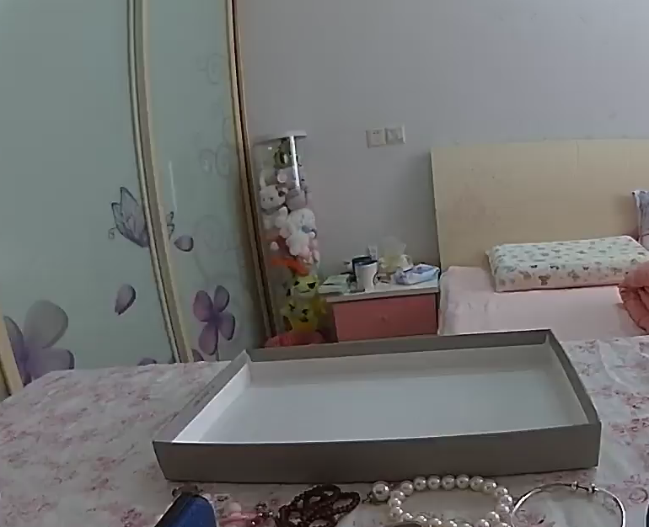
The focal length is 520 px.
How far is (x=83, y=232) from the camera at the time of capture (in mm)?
1399

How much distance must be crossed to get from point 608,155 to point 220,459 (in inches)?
90.01

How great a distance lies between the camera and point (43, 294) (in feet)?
3.965

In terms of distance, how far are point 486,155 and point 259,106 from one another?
1118 millimetres

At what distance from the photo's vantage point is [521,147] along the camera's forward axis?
7.181 feet

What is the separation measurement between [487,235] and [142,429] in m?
2.023

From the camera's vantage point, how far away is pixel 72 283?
52.58 inches

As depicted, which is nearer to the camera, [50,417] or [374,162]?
[50,417]

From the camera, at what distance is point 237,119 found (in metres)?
2.458

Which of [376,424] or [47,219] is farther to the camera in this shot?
[47,219]

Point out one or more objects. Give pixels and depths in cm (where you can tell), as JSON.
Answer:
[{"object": "white pearl bracelet", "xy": [452, 503]}, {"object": "gray tray", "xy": [378, 459], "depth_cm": 32.1}]

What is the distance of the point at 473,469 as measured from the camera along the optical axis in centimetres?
30.8

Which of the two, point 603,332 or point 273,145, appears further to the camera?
point 273,145

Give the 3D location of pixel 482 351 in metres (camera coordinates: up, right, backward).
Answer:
(-0.087, 0.157, -0.496)

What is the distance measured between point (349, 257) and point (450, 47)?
3.654ft

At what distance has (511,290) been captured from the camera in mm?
1839

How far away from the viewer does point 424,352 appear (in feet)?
1.686

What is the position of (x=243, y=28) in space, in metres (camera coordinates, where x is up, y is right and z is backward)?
(1.202, -0.458, -2.456)
